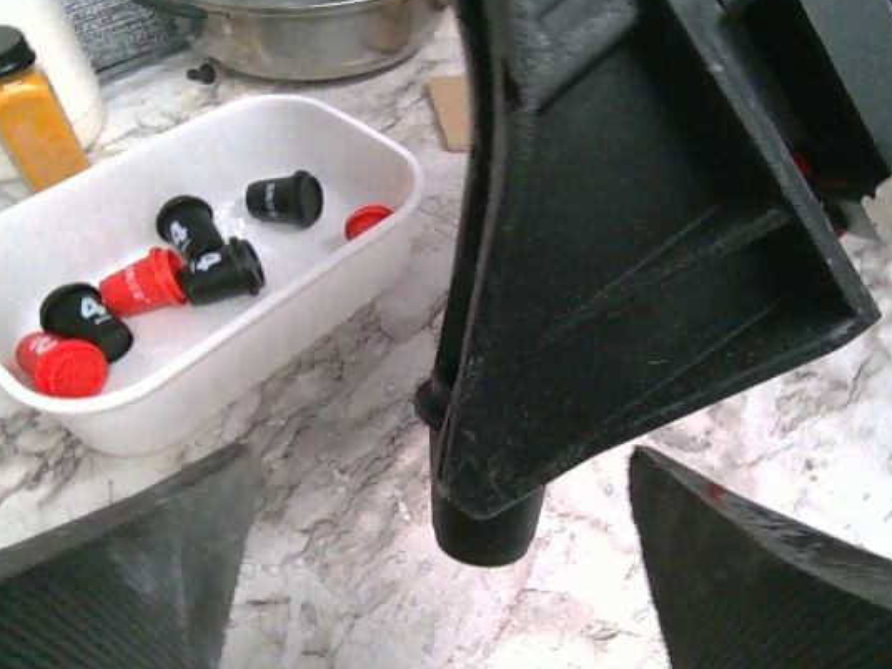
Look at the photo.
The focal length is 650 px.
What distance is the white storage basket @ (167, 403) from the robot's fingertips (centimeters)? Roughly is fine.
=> 20
